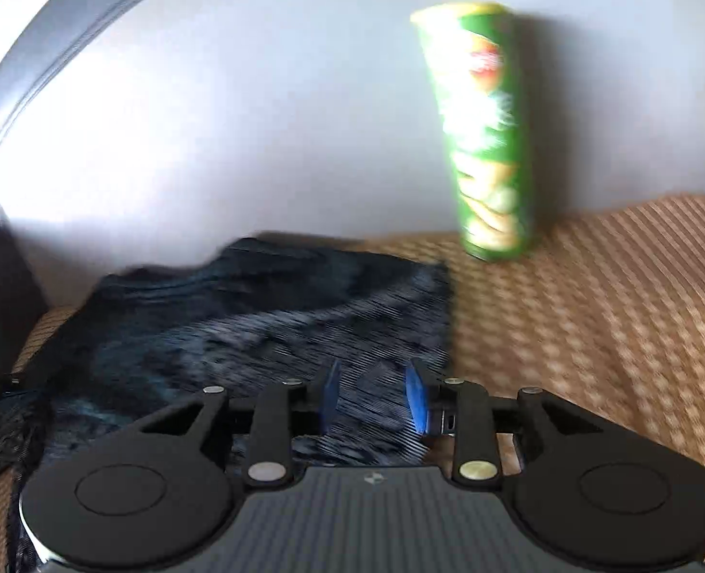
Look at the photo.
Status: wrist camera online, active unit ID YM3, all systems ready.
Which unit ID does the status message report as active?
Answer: YM3
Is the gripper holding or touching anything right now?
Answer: The gripper doesn't appear to be holding anything; its fingers are open.
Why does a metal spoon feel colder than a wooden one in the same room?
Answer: Metal conducts heat away from your hand faster than wood does.
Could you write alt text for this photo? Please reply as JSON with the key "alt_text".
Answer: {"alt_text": "A robot gripper in front of a dark piece of fabric and a green canister on a brown textured surface"}
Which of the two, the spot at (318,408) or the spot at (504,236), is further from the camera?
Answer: The spot at (504,236).
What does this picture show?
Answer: A black gripper with blue-tipped fingers faces a crumpled dark cloth, with a green snack canister standing on a brown textured cover against a shiny grey backrest.
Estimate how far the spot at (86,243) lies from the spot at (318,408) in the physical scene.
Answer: 499 mm.
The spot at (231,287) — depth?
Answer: 330 mm.
